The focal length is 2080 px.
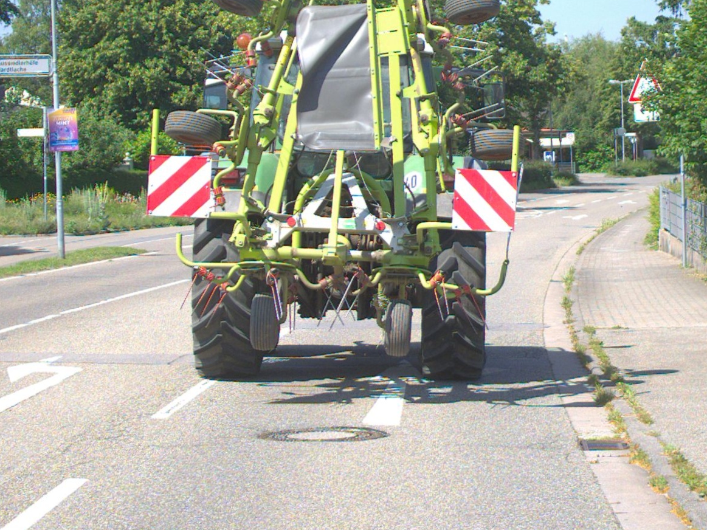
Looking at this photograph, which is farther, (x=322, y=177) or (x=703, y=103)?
(x=703, y=103)

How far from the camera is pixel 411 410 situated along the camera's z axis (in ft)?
47.6

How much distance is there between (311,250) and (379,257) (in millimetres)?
841

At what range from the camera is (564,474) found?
11.5 metres

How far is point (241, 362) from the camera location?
1602 cm

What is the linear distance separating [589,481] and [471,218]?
2.57 meters

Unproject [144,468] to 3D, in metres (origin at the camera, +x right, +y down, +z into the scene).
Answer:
(-1.15, 1.12, 11.60)

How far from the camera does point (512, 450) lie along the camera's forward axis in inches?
493

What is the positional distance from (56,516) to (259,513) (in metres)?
0.96

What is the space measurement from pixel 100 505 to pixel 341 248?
13.7 ft

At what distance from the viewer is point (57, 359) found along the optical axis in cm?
1825

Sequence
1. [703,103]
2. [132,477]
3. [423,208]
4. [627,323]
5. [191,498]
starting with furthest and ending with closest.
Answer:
[703,103]
[627,323]
[423,208]
[132,477]
[191,498]

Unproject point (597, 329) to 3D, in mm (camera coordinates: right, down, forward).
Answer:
(2588, 680, 22084)

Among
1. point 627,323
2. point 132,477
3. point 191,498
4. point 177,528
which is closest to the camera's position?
point 177,528

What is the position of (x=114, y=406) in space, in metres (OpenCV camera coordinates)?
(-1.67, 0.98, 14.69)

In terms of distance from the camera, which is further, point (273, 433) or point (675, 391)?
point (675, 391)

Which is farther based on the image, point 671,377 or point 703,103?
point 703,103

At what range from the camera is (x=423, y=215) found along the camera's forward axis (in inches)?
602

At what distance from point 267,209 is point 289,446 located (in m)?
2.32

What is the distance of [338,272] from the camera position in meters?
16.2

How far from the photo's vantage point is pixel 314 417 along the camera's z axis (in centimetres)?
1405

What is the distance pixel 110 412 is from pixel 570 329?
30.3 feet

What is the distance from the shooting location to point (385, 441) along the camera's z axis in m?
12.9
